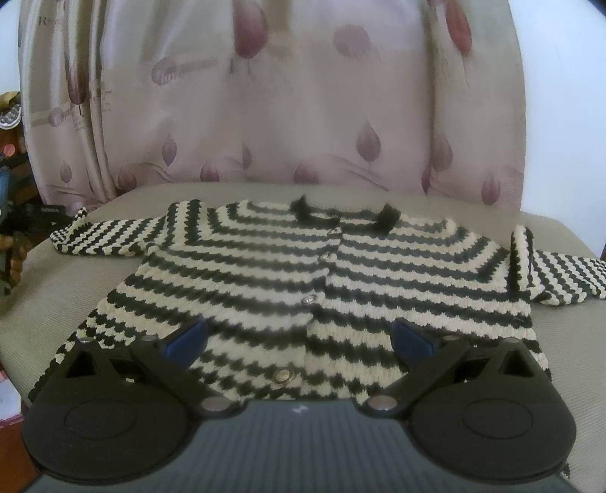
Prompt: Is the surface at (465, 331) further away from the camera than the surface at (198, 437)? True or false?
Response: true

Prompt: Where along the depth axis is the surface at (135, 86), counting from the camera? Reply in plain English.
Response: It's about 55.3 cm away.

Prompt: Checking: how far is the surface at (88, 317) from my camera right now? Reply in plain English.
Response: Its depth is about 23.4 cm.

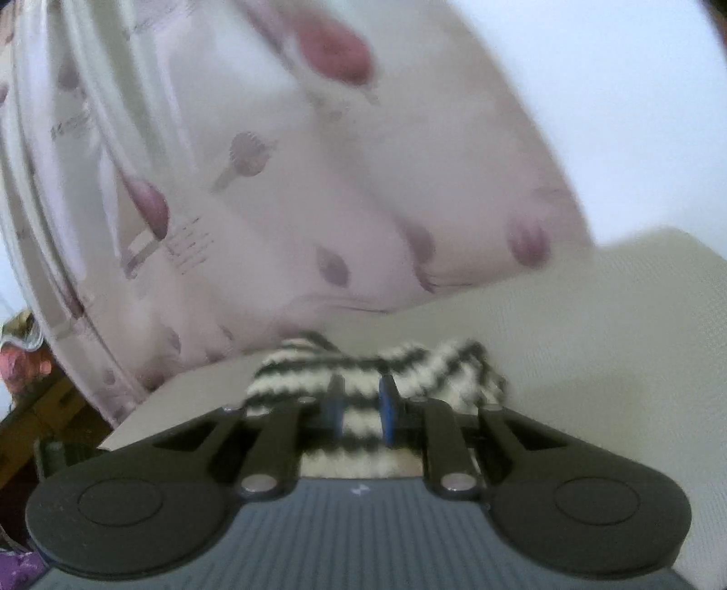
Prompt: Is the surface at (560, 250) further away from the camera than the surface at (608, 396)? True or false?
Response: true

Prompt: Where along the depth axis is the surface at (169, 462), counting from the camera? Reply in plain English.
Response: It's about 5.6 cm away.

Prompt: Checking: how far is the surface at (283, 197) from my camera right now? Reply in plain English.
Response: Its depth is about 50.4 cm.

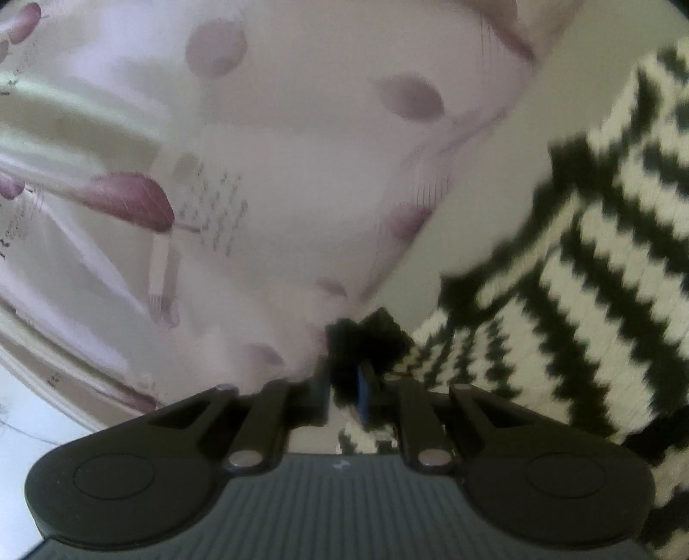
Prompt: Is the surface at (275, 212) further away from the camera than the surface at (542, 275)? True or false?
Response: true

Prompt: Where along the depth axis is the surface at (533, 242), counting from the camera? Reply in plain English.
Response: It's about 20.4 cm away.

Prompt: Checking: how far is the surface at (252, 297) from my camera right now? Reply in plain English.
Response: Its depth is about 50.7 cm.

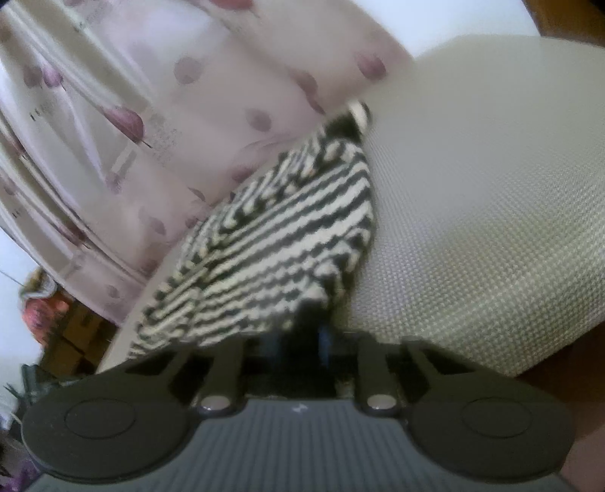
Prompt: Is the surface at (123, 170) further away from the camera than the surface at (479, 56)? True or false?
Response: true

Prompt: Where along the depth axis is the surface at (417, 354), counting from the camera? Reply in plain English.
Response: It's about 7.6 cm away.

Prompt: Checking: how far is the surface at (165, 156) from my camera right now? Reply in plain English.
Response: Its depth is about 66.0 cm.

